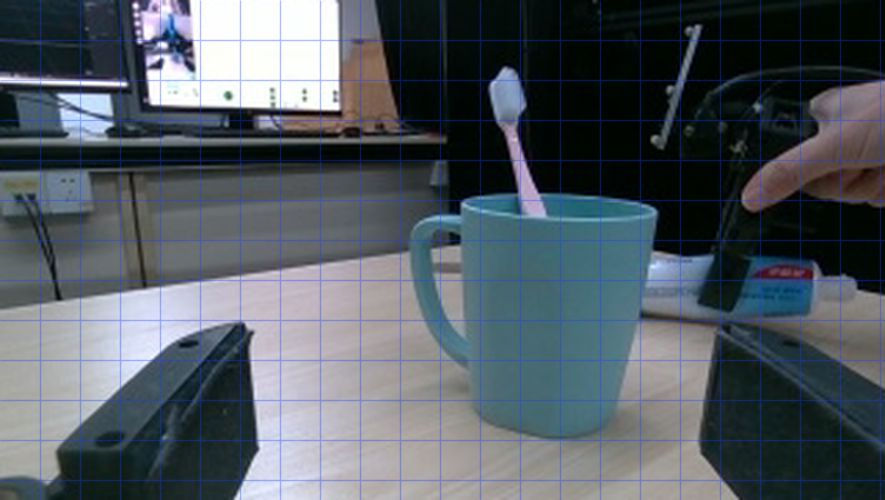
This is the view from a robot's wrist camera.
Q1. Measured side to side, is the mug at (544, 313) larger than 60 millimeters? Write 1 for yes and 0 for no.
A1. 1

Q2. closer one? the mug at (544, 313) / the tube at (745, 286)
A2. the mug

